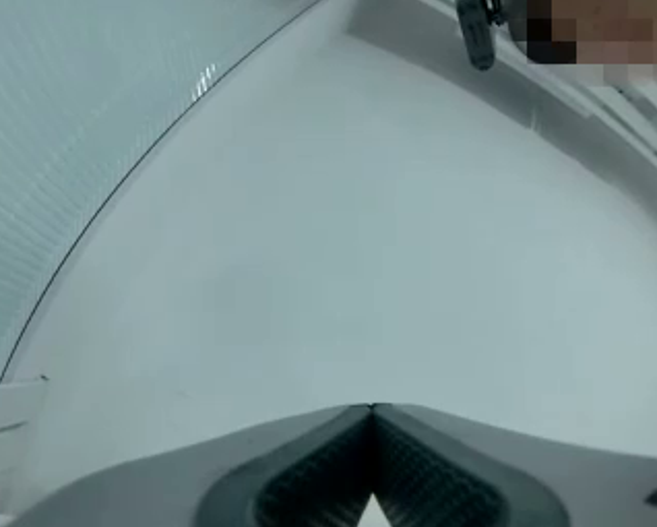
In terms of distance to the camera, between the spot at (155, 284) and the spot at (534, 184) the larger belongs to the spot at (534, 184).
The camera depth at the spot at (488, 317) is 99.1 centimetres.
In this image, the depth of the spot at (608, 222) is roughly 127.3 centimetres.
In this photo, of the spot at (110, 420) and the spot at (602, 315), the more distant one is the spot at (602, 315).
